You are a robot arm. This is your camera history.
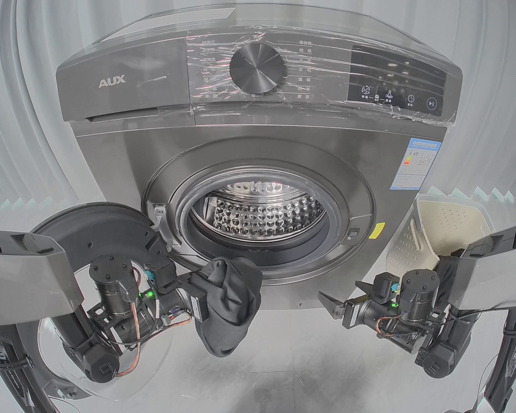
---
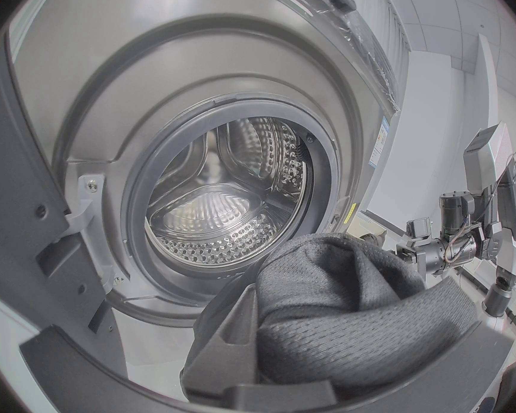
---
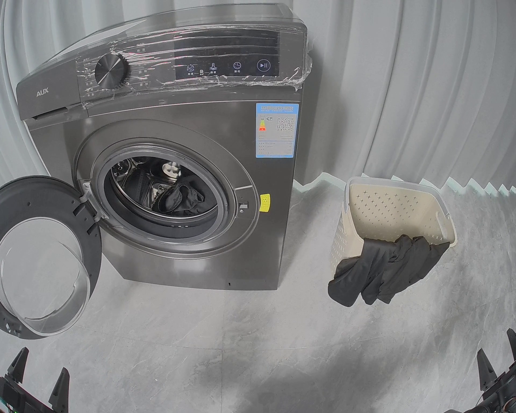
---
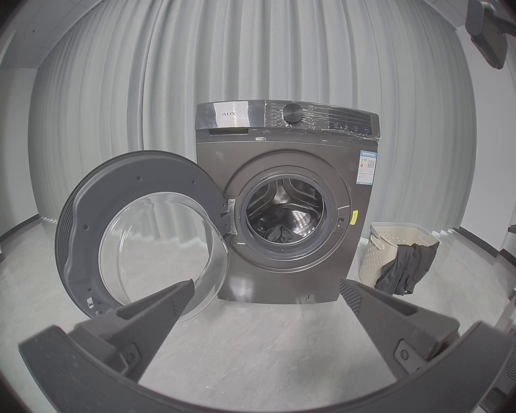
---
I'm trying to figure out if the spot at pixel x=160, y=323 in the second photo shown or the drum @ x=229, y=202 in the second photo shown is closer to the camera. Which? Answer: The spot at pixel x=160, y=323 in the second photo shown is closer to the camera.
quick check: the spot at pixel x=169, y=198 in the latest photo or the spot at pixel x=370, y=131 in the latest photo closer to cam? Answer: The spot at pixel x=169, y=198 in the latest photo is nearer.
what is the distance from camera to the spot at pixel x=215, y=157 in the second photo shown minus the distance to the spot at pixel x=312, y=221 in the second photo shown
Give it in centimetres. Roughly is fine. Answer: The gap is 10 centimetres.
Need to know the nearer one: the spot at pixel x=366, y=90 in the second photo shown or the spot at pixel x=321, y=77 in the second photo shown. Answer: The spot at pixel x=321, y=77 in the second photo shown, it seems.
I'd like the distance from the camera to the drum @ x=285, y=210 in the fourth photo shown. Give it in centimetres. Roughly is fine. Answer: I'd say 83 centimetres.
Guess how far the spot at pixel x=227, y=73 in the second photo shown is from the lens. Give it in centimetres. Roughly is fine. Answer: About 11 centimetres.
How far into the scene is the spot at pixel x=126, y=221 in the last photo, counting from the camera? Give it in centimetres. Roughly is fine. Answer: It's about 24 centimetres away.
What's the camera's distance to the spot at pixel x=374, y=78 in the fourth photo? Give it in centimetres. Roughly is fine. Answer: 71 centimetres from the camera.
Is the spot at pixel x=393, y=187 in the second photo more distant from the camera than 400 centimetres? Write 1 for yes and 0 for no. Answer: 0
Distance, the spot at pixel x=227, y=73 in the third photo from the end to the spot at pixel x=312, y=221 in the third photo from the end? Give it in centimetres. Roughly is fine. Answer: Around 29 centimetres.
